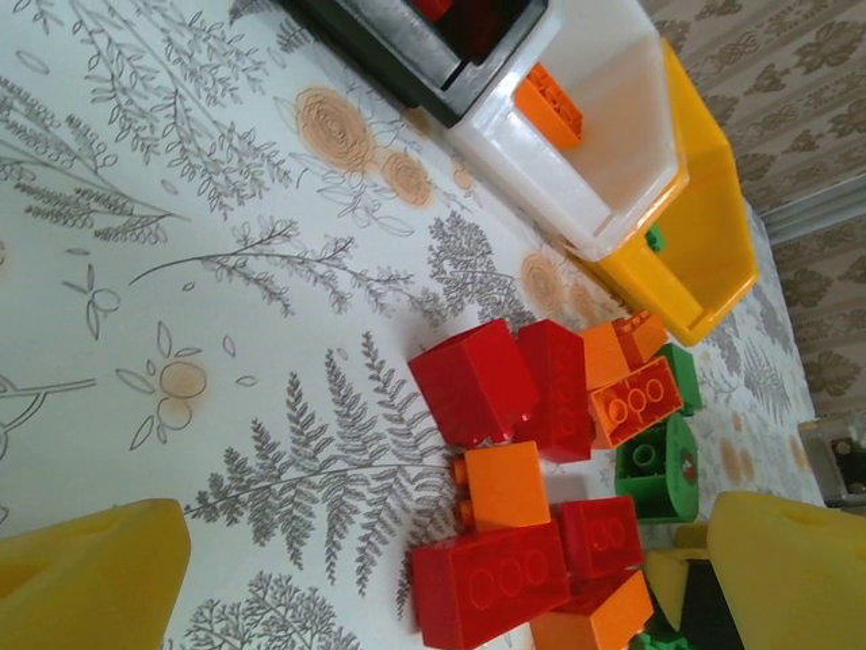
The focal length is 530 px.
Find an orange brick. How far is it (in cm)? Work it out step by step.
Pixel: (504, 477)
Edge pixels: (495, 448), (506, 527)
Apparent size = sqrt((506 - 495)^2 + (527 - 448)^2) = 80 px
Physical size: about 3.0 cm
Depth = focal length * physical size / apparent size = 530 * 3.0 / 80 = 19.9 cm
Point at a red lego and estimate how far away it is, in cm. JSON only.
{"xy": [482, 582], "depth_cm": 18.2}
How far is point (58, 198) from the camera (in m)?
0.14
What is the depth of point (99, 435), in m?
0.14
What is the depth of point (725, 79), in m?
0.63
